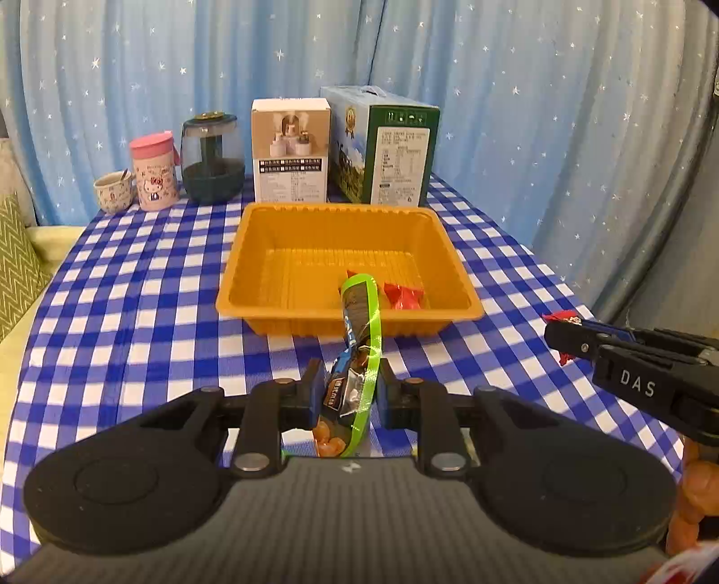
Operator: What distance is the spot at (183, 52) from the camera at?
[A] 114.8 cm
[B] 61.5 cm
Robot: B
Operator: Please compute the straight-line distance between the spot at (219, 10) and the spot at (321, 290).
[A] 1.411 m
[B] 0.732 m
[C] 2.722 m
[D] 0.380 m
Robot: B
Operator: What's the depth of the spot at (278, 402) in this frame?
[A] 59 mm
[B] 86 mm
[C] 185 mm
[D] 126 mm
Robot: B
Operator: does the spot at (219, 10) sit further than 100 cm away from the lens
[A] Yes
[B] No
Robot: B
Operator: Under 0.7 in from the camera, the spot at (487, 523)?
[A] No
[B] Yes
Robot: A
